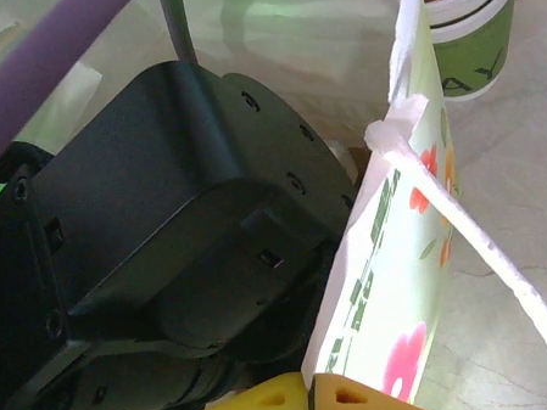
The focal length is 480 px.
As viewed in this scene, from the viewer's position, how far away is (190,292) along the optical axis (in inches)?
4.56

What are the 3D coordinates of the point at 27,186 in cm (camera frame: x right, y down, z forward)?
(-6.1, -0.4, 12.2)

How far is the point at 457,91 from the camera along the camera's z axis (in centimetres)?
32.9

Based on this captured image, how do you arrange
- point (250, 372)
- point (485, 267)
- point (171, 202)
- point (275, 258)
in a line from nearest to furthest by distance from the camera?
point (171, 202)
point (275, 258)
point (250, 372)
point (485, 267)

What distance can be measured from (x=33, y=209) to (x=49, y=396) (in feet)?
0.158

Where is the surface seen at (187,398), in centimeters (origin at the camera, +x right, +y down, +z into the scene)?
(-3.0, 6.9, 16.9)

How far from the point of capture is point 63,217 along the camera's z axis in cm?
11.0

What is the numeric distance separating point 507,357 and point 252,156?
0.865 ft

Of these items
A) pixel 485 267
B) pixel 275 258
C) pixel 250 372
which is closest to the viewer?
pixel 275 258

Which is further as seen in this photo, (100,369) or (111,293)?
(100,369)

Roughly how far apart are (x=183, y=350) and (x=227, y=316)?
0.68 inches

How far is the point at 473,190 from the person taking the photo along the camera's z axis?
1.068 feet

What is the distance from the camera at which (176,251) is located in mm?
102

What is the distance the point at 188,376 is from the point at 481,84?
274mm

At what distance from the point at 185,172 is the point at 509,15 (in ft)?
0.849

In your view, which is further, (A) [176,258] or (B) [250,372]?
(B) [250,372]

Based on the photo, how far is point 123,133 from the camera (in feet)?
0.341

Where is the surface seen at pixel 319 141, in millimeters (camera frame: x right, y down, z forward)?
(15, -20, 152)

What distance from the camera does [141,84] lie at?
10.4 centimetres

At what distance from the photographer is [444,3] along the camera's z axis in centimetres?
23.1

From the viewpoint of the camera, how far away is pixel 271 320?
0.145 metres

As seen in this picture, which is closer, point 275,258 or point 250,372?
point 275,258

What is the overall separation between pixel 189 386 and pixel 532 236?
0.796 feet
